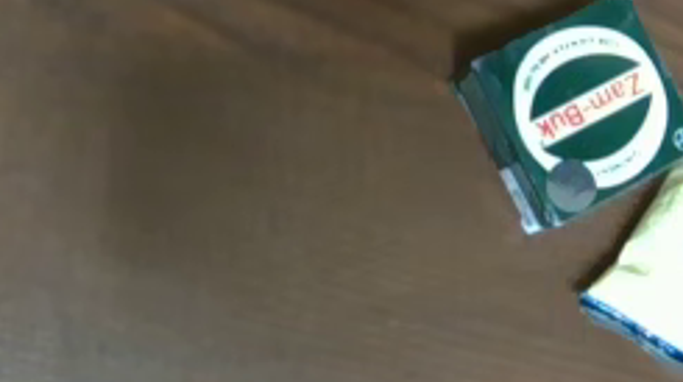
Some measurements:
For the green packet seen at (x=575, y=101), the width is 6.6cm.
